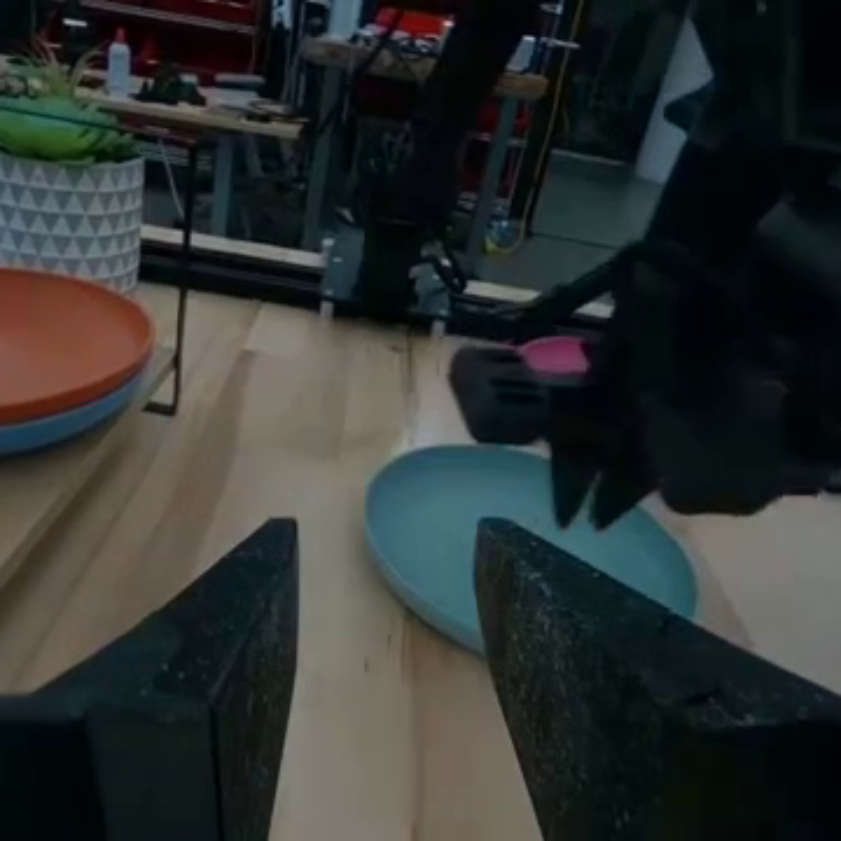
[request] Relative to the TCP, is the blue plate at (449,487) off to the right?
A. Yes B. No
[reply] A
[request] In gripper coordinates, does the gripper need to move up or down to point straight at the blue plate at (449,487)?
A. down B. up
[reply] A
